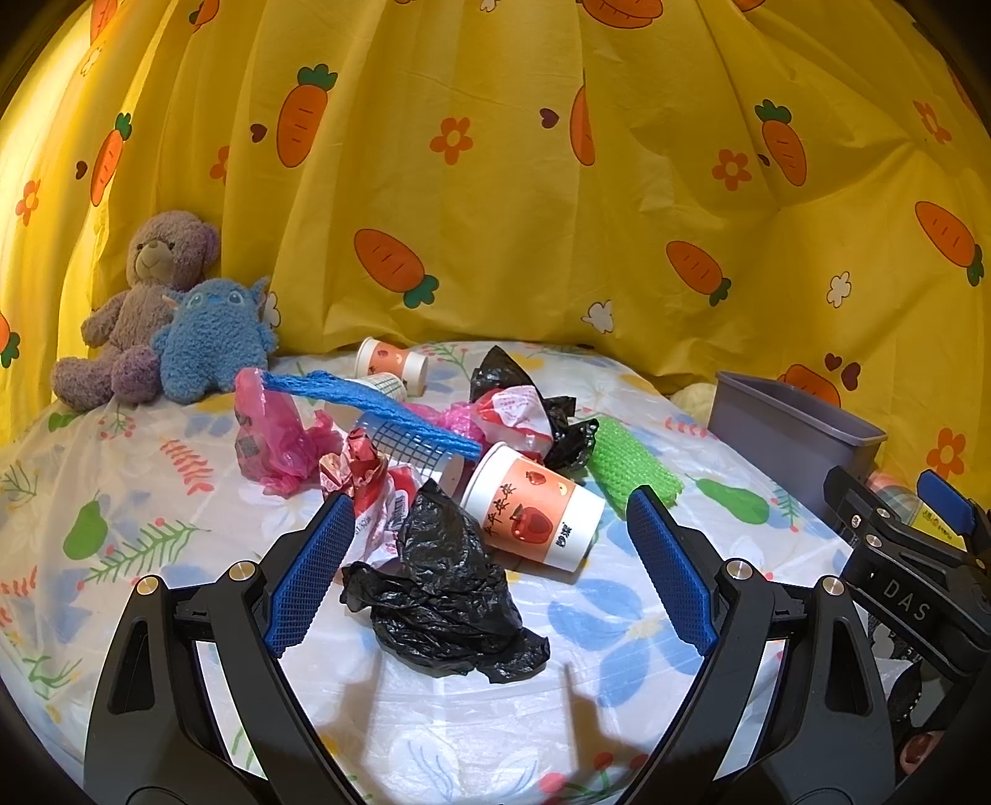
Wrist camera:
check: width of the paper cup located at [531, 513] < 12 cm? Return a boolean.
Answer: True
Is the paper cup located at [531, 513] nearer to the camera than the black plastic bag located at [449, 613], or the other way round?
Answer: In the depth comparison of the black plastic bag located at [449, 613] and the paper cup located at [531, 513], the closer one is the black plastic bag.
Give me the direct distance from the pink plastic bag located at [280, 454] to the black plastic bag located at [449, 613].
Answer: Straight-line distance, the pink plastic bag located at [280, 454] to the black plastic bag located at [449, 613]: 18.5 cm.
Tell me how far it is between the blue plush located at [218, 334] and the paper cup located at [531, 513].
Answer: A string stretched from the blue plush located at [218, 334] to the paper cup located at [531, 513] would measure 46.6 cm.
